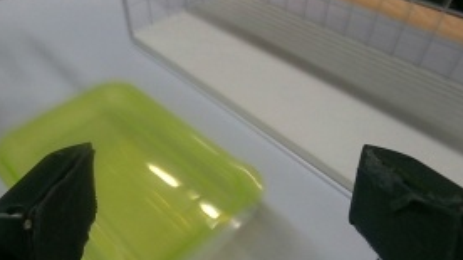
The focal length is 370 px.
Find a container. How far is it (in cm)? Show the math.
Location: (126, 180)
Edges: (71, 99), (187, 253)
Apparent size = sqrt((187 - 71)**2 + (253 - 99)**2) = 193 px
True size ~ 13.7 cm
Depth = focal length * true size / apparent size = 370 * 13.7 / 193 = 26.3 cm
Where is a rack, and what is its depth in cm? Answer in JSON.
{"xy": [369, 26], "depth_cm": 38.6}
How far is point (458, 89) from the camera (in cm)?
30.5
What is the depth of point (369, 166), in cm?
8.7
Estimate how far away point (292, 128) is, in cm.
28.5
